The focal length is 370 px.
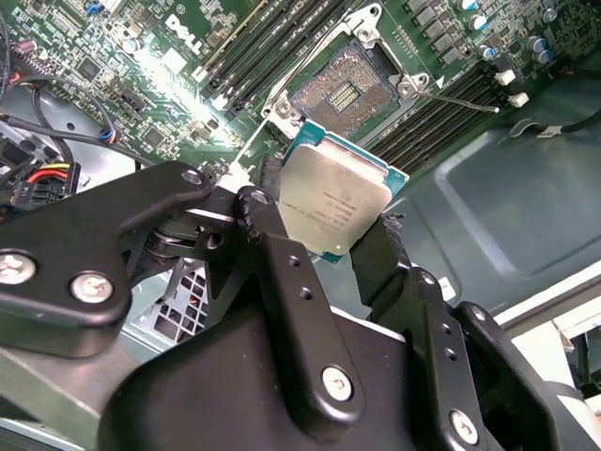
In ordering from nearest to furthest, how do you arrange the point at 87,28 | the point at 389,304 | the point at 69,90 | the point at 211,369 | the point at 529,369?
the point at 211,369
the point at 529,369
the point at 389,304
the point at 87,28
the point at 69,90

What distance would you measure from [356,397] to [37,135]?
0.312m

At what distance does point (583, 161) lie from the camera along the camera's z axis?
205 mm

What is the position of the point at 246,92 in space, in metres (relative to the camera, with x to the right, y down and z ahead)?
(-0.036, -0.089, 0.253)

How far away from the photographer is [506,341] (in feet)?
0.342

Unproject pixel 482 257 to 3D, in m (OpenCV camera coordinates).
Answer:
(0.104, 0.019, 0.209)

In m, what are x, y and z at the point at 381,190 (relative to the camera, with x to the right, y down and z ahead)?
(0.031, -0.012, 0.139)

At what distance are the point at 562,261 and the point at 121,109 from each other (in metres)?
0.284

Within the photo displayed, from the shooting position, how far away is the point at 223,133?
0.273m

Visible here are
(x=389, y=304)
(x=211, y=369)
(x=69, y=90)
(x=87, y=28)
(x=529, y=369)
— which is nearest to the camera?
(x=211, y=369)

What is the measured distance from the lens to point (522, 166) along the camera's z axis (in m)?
0.235

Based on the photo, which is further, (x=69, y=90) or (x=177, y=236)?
(x=69, y=90)

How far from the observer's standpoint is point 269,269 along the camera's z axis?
8.1cm

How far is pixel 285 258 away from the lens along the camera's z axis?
85 millimetres

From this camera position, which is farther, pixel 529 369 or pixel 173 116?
pixel 173 116

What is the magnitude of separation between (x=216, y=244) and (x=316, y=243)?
2.27 inches

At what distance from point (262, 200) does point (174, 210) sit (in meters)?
0.027

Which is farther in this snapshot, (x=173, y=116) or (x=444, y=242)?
(x=173, y=116)

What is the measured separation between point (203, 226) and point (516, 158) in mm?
225

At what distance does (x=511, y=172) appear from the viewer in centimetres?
23.9

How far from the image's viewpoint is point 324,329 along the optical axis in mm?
71

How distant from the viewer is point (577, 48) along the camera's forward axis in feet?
0.798
